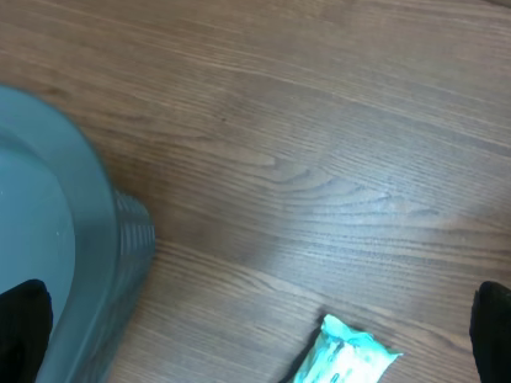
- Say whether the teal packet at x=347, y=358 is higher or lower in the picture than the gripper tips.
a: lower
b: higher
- a
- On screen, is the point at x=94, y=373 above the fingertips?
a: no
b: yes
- a
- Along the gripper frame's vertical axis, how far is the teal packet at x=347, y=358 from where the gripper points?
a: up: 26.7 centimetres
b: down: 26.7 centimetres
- b
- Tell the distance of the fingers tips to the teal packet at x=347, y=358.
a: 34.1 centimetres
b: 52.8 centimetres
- a
